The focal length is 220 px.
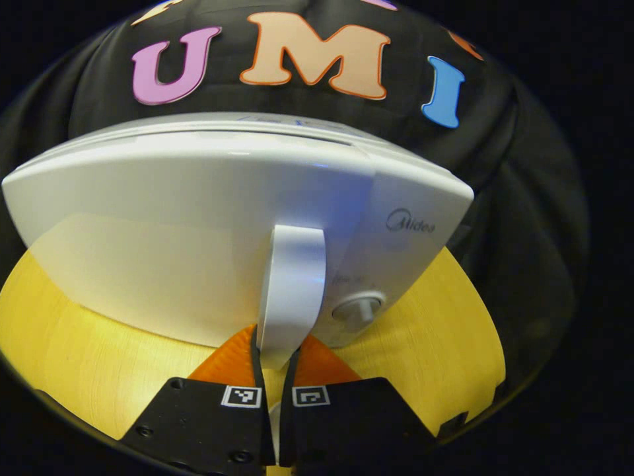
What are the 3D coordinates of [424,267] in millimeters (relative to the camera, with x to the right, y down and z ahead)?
(70, 20, 123)

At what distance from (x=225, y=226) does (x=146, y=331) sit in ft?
0.756

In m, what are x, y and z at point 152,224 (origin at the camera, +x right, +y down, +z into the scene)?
(-0.076, -0.008, 0.076)

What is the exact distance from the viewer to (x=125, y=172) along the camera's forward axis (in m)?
0.057

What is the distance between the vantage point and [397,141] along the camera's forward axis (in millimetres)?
490

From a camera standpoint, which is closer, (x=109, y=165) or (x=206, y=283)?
(x=109, y=165)

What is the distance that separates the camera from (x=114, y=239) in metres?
0.078

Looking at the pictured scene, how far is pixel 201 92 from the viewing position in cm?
35.1

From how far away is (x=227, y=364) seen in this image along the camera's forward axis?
0.081 meters

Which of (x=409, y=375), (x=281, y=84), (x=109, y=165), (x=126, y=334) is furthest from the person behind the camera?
(x=281, y=84)

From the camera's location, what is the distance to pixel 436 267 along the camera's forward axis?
43.3 cm

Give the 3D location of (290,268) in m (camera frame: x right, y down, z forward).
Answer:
(-0.009, 0.012, 0.073)

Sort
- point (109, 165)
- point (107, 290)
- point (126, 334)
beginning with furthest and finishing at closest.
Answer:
point (126, 334) → point (107, 290) → point (109, 165)

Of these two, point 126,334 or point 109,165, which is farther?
point 126,334

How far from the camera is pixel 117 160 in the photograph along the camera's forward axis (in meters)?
0.052

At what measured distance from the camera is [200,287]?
10.9 centimetres

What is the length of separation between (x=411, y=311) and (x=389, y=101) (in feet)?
1.759

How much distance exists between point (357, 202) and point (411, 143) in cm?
56.0

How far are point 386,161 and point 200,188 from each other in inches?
2.95

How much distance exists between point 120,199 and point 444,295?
49.5 centimetres

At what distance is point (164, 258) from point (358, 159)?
108 millimetres

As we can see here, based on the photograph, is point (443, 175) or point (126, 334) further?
point (126, 334)
